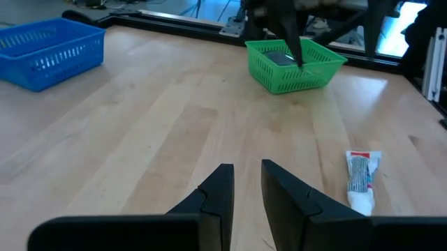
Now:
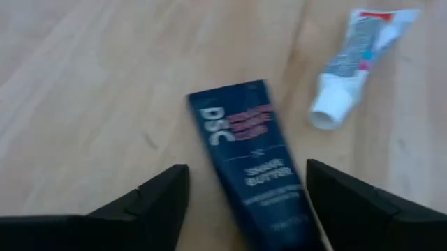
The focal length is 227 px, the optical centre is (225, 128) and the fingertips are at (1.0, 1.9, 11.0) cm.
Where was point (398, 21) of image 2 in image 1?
[374, 157]
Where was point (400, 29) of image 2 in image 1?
[377, 162]
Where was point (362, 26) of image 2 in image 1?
[356, 162]
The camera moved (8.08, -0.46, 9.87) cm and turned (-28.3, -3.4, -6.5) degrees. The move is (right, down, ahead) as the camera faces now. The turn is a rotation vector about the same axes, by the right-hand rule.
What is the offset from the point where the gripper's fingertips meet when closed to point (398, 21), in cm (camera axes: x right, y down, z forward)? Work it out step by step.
Same point in image 1: (374, 157)
Lens distortion: small
Corrected for the turn = (374, 157) rotated by (28.3, 3.4, 6.5) degrees = (403, 60)
Shift in y = 60 − 21 = 39 px
Pixels from centre = 60 − 128 = -68 px
Depth = (focal length × move down − pixels from centre × move ahead) / shift = (227 × (-0.46) − (-68) × 9.87) / 39 = (-104.42 − (-671.16)) / 39 = 566.74 / 39 = 14.5 cm
Right of the camera ≈ 11.2 cm
Down from the camera ≈ -7.0 cm
Offset = (right, down, depth) − fingertips = (11.2, -7.0, 14.5) − (1.0, 1.9, 11.0) = (10.2, -8.9, 3.5) cm
Between the fingers? no
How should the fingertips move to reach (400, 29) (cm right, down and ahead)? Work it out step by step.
Same point in image 1: (377, 162)
Lens distortion: small, but the point shifts too little to triangulate reliably
Depth by eye ≈ 13.5 cm
Right of the camera ≈ 10.6 cm
Down from the camera ≈ -6.0 cm
Offset = (right, down, depth) − fingertips = (10.6, -6.0, 13.5) − (1.0, 1.9, 11.0) = (9.6, -7.9, 2.5) cm
Between the fingers? no
